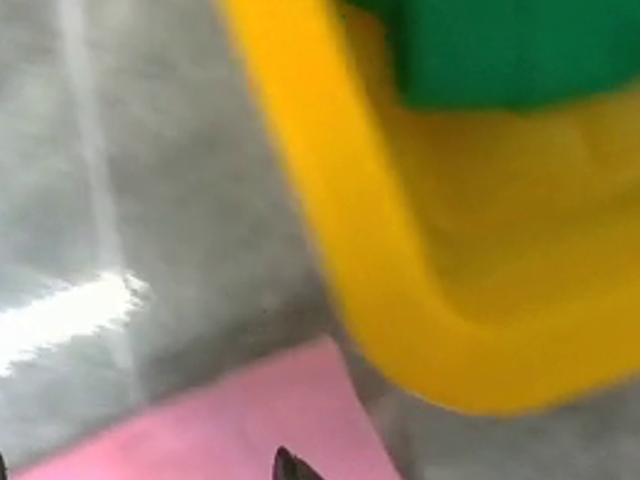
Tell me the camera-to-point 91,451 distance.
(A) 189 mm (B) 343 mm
A
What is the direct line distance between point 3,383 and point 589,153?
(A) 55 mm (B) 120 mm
B
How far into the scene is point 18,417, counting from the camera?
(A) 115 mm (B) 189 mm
B
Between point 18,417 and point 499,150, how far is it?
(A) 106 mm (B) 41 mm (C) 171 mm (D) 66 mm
A
